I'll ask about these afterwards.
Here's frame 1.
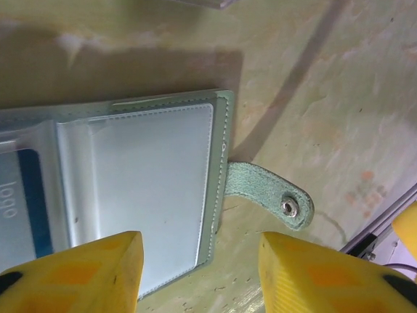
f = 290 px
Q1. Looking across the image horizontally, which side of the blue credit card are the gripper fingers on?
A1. right

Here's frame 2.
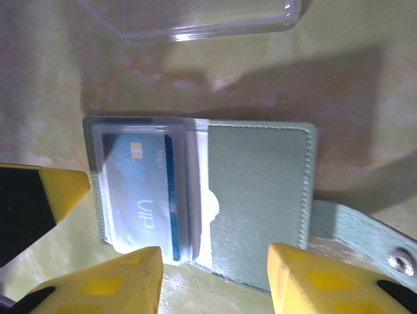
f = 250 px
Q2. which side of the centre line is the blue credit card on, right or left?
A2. left

